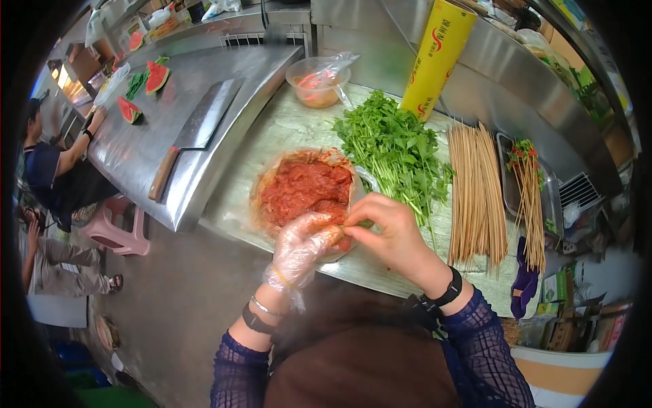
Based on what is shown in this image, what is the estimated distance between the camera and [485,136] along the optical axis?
0.480 m

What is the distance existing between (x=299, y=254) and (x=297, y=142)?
310mm

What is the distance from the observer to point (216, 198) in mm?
439

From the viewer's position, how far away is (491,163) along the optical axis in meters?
0.453

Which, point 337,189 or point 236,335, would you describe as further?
point 337,189

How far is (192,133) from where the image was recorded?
0.349 metres

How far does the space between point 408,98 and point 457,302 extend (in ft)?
1.581

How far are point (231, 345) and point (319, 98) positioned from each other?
57.2 cm

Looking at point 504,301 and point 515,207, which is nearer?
point 504,301

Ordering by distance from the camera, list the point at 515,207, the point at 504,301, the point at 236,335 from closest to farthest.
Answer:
the point at 236,335
the point at 504,301
the point at 515,207

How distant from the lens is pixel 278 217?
0.368m

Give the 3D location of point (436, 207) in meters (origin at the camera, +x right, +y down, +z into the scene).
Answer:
(0.246, 0.002, 0.438)

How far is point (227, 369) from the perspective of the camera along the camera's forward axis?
222mm

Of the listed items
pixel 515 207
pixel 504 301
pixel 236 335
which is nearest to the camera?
pixel 236 335

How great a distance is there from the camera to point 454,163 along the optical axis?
1.541 feet

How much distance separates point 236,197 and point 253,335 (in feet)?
0.986

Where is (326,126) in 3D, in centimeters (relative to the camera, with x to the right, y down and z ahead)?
(-1.0, -20.6, 50.7)

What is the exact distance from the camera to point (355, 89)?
1.828 ft

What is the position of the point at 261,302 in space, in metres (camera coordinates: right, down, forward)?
(-0.098, 0.136, 0.263)

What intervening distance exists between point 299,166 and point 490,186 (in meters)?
0.492

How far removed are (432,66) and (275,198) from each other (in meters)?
0.436

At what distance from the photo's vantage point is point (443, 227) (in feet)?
1.386
